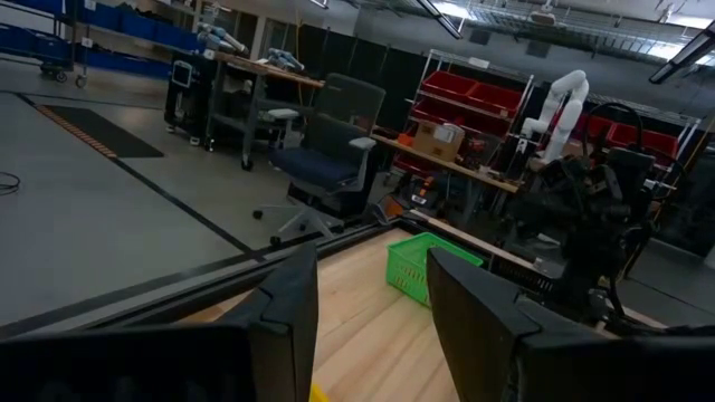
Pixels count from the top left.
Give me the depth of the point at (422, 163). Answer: 307 centimeters.
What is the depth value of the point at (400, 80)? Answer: 445 centimeters.
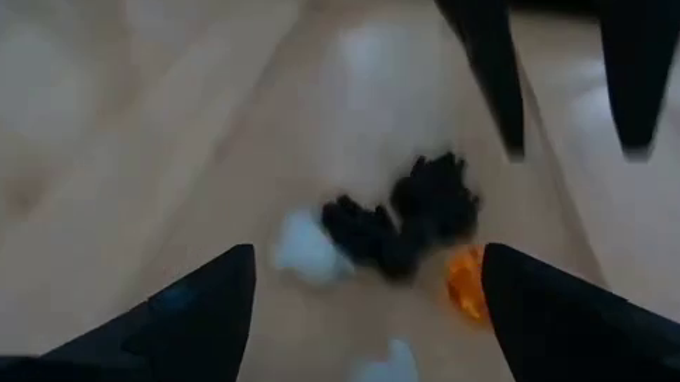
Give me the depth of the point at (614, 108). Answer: 14 centimeters.
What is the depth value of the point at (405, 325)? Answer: 13 centimeters.
